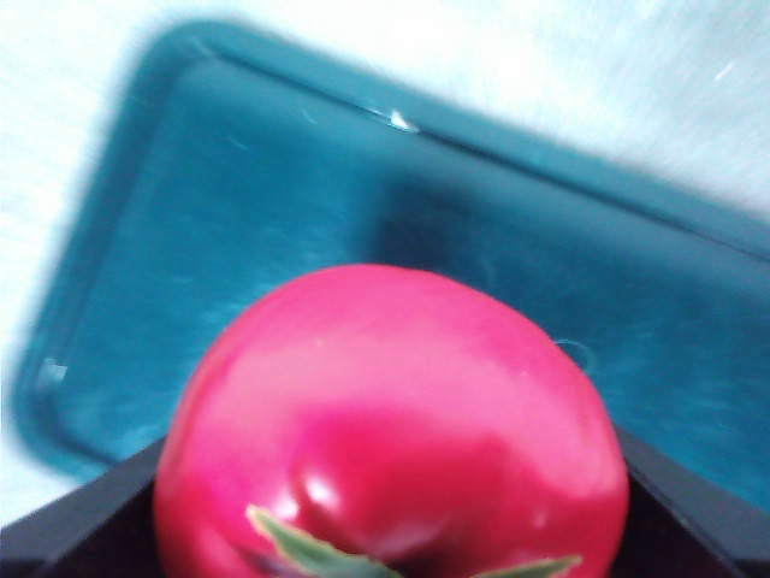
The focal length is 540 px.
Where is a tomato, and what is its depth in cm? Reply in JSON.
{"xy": [378, 403], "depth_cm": 7.0}
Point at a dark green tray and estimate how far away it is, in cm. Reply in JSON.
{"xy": [262, 163], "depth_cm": 18.2}
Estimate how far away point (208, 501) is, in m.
0.072
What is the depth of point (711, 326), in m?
0.170
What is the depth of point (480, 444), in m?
0.069
